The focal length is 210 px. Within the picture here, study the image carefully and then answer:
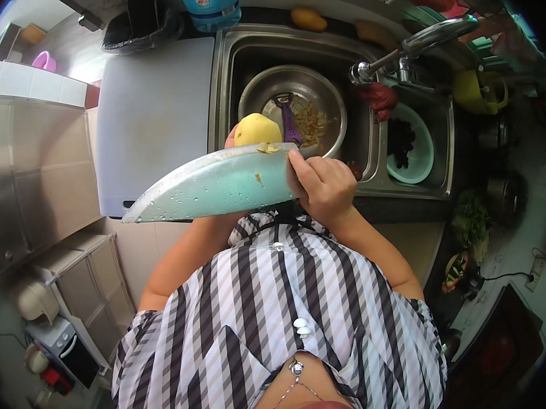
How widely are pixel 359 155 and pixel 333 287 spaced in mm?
503

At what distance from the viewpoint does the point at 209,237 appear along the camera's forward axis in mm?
287

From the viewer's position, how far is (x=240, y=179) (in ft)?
0.772

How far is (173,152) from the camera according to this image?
0.410 meters

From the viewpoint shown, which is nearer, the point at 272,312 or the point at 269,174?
the point at 272,312

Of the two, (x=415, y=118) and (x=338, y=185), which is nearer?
(x=338, y=185)

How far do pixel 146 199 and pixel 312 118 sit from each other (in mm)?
633

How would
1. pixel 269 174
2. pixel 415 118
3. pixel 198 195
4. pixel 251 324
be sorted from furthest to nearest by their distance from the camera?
1. pixel 415 118
2. pixel 269 174
3. pixel 198 195
4. pixel 251 324

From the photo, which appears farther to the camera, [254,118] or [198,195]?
[254,118]

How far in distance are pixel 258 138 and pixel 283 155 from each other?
1.54 inches

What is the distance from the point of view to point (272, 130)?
270 mm

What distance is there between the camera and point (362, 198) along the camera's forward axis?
1.707ft

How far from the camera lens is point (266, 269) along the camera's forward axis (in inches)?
8.06

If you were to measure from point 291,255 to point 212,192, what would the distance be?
0.360 feet

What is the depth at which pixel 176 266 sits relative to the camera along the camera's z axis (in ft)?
0.917

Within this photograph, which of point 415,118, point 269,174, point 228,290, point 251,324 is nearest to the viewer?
point 251,324

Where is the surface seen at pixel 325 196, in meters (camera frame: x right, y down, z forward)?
(0.066, -0.010, 0.260)

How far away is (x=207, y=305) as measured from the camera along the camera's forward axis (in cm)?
17.6

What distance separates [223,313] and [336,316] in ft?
0.352

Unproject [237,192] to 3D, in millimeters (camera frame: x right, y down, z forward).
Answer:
(-39, -14, 231)

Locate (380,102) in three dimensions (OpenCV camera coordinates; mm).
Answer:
(291, -270, 456)

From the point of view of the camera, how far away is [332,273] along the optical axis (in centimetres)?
21.0

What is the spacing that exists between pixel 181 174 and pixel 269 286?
0.145 meters
